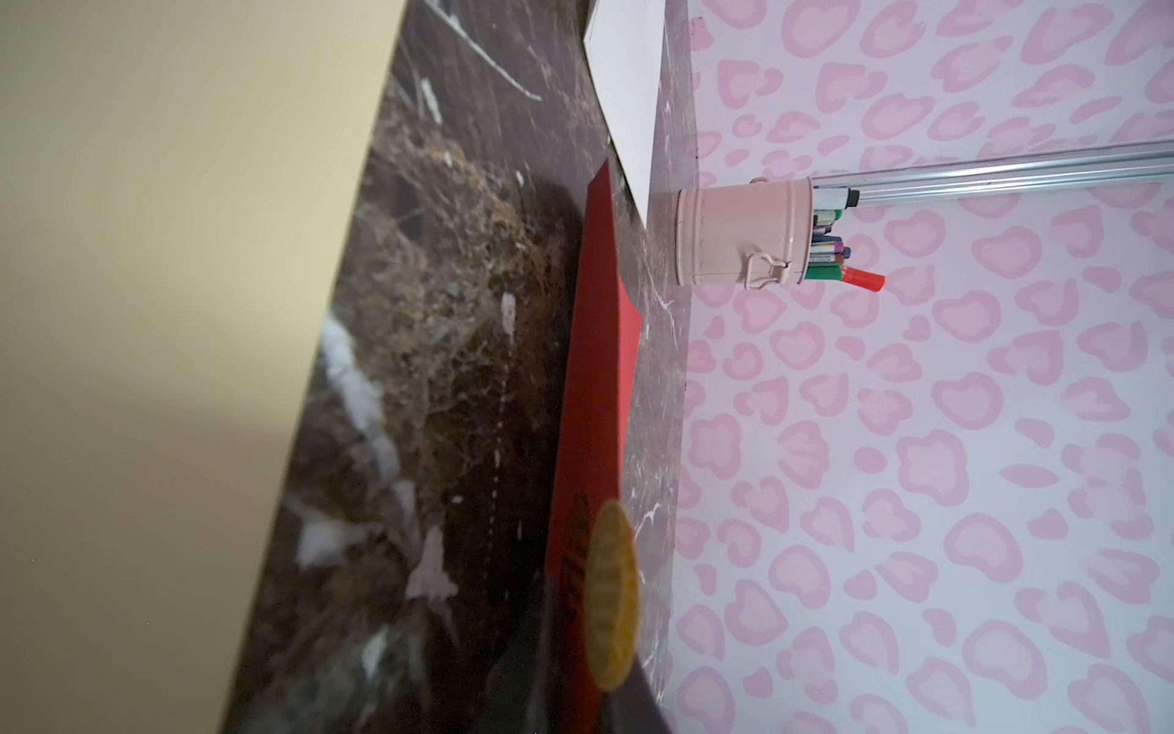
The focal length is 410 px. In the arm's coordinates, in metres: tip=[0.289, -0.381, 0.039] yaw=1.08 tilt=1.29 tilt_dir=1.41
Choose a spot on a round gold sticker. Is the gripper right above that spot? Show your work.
Round gold sticker: pixel (609, 590)
Spot straight below the gripper: (492, 580)
Error right in the picture ≈ -0.020 m (measured parallel to the ground, though from here the point appears right of the landing spot)
Error up in the picture ≈ 0.019 m (measured parallel to the ground, though from here the point appears below the landing spot)
Picture right, in the arm's axes = (cos(yaw), sin(yaw)) = (cos(1.08), sin(1.08)) = (0.471, 0.882)
Picture up, in the arm's axes = (-sin(yaw), cos(yaw)) = (-0.882, 0.471)
Move = error right · picture right + error up · picture up = -0.020 · (0.471, 0.882) + 0.019 · (-0.882, 0.471) = (-0.026, -0.009) m
Goal = tip + move = (0.289, -0.381) + (-0.026, -0.009) = (0.263, -0.390) m
Length of the move = √((-0.026)² + (-0.009)²) = 0.028 m
Lined up (within 0.02 m)? 0.028 ≥ 0.02, so no
